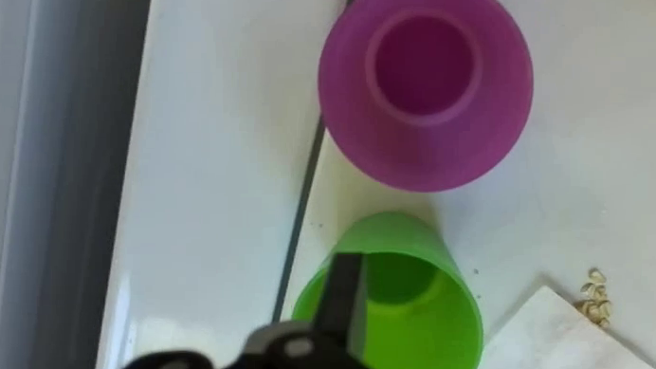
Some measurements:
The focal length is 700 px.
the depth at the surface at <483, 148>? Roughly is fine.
About 26 centimeters.

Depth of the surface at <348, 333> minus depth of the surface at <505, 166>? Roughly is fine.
About -21 centimeters.

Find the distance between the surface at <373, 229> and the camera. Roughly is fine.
About 33 centimeters.

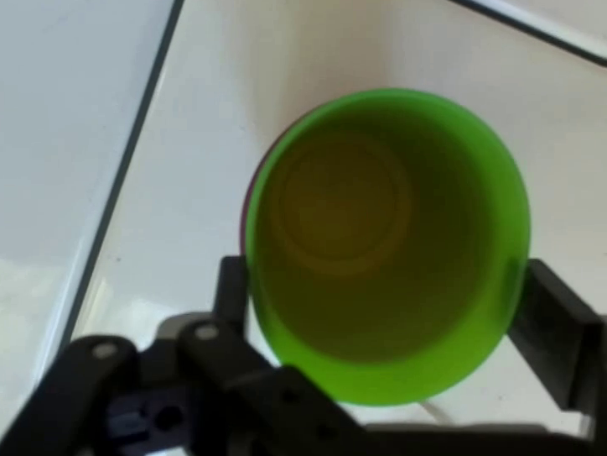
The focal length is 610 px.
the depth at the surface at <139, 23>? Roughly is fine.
About 23 centimeters.

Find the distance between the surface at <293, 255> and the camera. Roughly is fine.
About 25 centimeters.

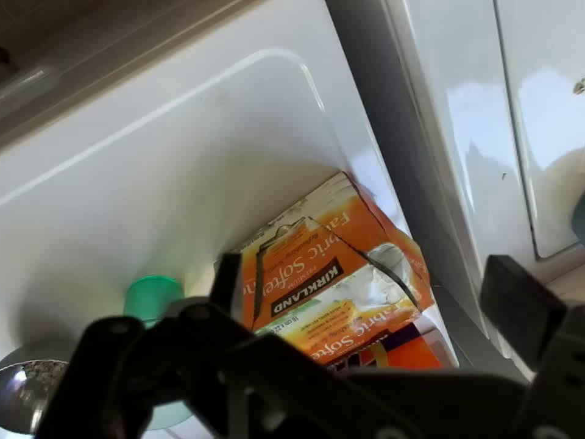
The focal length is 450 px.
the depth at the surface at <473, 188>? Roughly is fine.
About 54 centimeters.

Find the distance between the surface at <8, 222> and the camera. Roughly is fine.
About 42 centimeters.

